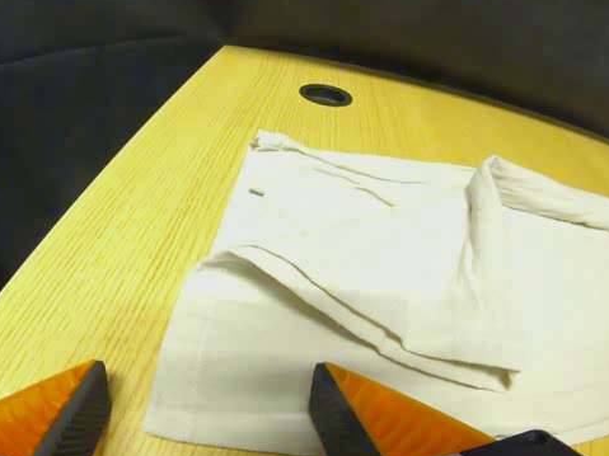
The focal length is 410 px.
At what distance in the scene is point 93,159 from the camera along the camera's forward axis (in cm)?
48.1

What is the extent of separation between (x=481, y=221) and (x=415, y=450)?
19.2 cm

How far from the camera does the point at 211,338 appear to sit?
0.168 metres

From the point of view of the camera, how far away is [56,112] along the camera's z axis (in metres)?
0.415

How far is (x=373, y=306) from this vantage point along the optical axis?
19.2cm

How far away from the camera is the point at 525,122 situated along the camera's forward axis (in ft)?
1.529

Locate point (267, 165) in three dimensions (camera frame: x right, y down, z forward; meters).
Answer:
(-0.026, -0.051, 0.289)

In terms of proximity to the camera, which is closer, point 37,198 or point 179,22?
point 179,22

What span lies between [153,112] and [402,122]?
0.305m

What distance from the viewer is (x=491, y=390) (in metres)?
0.175

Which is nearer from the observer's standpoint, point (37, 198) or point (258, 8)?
point (258, 8)

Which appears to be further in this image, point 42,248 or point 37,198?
point 37,198

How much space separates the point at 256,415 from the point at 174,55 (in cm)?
45.2

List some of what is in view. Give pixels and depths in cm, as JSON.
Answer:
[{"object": "yellow wooden table", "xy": [116, 250], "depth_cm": 20.5}]

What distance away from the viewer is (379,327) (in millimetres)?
185

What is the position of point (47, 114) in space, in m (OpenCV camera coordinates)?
(-0.312, -0.160, 0.411)

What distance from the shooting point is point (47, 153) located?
1.465 ft

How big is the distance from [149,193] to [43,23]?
1.009 ft
